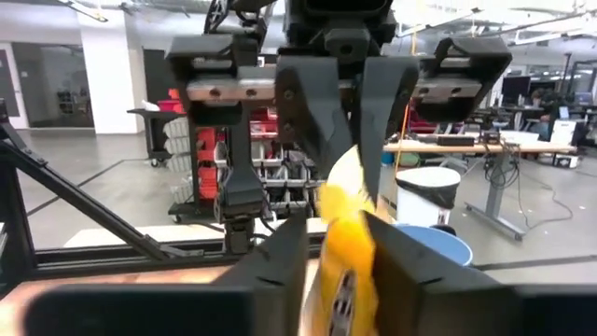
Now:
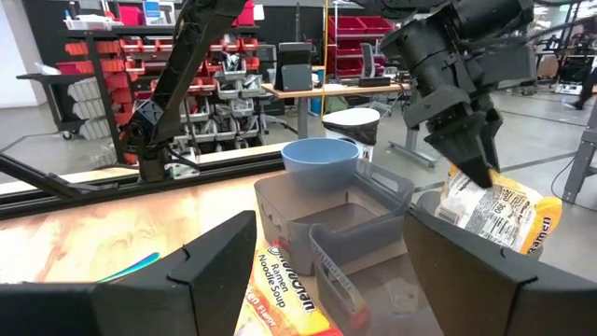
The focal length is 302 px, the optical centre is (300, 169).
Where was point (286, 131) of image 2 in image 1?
hidden
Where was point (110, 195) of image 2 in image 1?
[196, 262]
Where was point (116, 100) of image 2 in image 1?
[200, 138]
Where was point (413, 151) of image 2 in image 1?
[496, 218]
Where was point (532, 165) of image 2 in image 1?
out of view
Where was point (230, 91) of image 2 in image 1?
hidden
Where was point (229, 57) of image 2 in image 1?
hidden
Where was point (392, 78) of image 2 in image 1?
[475, 138]
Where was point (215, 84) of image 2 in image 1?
hidden
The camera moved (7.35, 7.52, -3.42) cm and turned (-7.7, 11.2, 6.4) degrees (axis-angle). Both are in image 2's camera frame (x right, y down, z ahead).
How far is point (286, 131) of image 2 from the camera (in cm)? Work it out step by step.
Match in image 1: hidden, so can't triangulate
Depth ≈ 373.9 cm
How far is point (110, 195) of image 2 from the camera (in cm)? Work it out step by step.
Match in image 1: (196, 262)
Lens distortion: small
Without the rotation = (196, 262) rotated by (7.7, -11.2, -6.4) degrees = (139, 240)
Shift in y = 240 - 195 = 45 px
Pixels from centre = 240 - 169 = 71 px
Depth = (focal length · move down - pixels from centre · move ahead) / shift = (302 · 7.52 - 71 · (-3.42)) / 45 = (2271.04 - (-242.82)) / 45 = 2513.86 / 45 = 55.9 cm
